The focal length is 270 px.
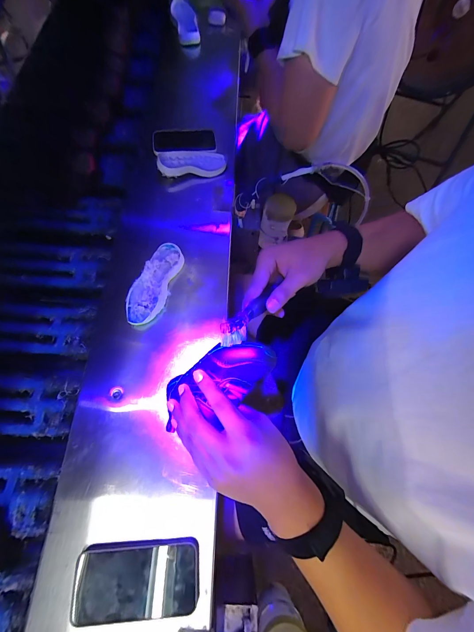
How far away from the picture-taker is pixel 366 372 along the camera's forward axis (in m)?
0.329

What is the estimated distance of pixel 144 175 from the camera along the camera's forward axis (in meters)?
0.638

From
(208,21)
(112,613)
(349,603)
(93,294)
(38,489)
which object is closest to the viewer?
(349,603)

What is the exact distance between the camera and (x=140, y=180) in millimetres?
640

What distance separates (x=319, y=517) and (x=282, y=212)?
1.910 ft

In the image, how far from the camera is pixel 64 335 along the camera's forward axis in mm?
530

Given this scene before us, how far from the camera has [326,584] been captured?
0.857 ft

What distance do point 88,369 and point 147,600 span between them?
13.83 inches

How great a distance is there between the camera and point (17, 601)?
0.393 m

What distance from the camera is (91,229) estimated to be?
0.633 metres

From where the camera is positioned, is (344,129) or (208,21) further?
(208,21)

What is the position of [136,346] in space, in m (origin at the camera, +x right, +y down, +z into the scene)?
(-0.204, 0.062, 0.547)

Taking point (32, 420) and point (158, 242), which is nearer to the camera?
point (32, 420)

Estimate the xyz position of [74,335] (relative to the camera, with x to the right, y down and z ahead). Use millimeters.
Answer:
(-319, 39, 528)

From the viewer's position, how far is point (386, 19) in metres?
0.415

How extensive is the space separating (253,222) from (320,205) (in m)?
0.290

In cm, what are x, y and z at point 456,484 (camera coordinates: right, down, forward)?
(17.7, 13.6, 21.6)

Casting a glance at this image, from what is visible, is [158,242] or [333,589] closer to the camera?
[333,589]

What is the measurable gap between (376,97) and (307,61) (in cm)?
19.6

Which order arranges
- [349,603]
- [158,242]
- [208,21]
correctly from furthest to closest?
[208,21] → [158,242] → [349,603]

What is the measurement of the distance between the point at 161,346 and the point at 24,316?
0.284 metres

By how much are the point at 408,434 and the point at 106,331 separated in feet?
1.701

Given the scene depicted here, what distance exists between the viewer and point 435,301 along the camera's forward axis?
0.865ft
